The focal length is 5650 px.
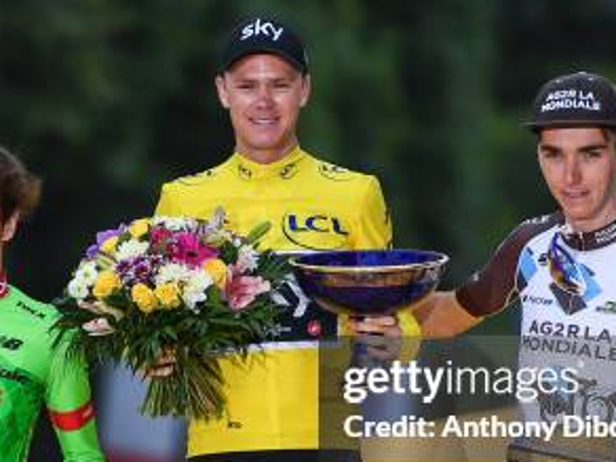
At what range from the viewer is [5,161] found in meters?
16.6

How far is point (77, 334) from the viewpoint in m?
16.4

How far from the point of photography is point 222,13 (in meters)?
67.7

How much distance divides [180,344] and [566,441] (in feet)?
3.76

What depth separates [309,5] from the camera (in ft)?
243

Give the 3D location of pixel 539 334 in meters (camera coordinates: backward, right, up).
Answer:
(-16.33, 0.67, -0.30)

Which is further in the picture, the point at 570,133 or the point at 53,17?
the point at 53,17

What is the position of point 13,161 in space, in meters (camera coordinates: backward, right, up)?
(-16.68, -0.87, 0.21)

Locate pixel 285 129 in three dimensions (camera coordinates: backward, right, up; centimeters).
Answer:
(-1730, -7, 31)

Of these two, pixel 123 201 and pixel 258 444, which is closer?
pixel 258 444

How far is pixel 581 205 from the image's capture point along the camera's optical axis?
16299 millimetres

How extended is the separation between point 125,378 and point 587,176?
4499 centimetres

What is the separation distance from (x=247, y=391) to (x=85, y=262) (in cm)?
77

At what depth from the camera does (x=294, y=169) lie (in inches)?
685

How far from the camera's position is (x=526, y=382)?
1636 cm

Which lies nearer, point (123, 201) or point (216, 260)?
point (216, 260)

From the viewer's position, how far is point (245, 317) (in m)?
16.3

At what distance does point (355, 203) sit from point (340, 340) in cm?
49

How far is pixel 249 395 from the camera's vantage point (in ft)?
55.2

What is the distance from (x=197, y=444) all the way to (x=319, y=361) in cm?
44

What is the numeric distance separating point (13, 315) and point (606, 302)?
5.90 feet
